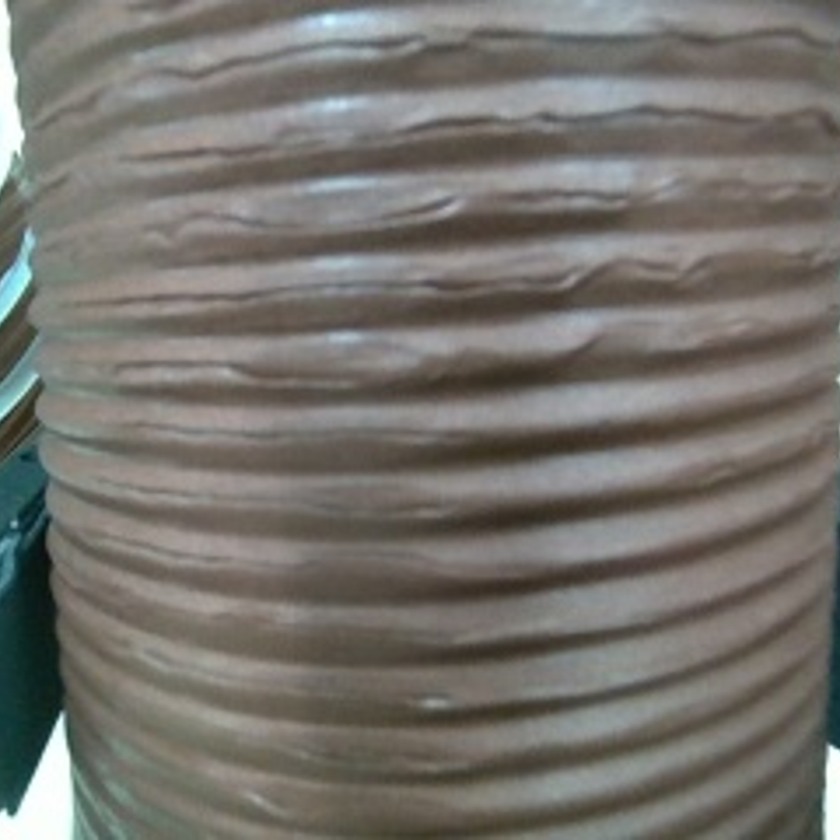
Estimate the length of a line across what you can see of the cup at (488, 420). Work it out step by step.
True size ~ 6.7 cm
Endpoints: (43, 420), (838, 420)
Size in the image = 838 - 43 = 795 px
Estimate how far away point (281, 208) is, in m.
0.050
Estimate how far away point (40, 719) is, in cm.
7.4
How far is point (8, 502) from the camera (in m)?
0.076
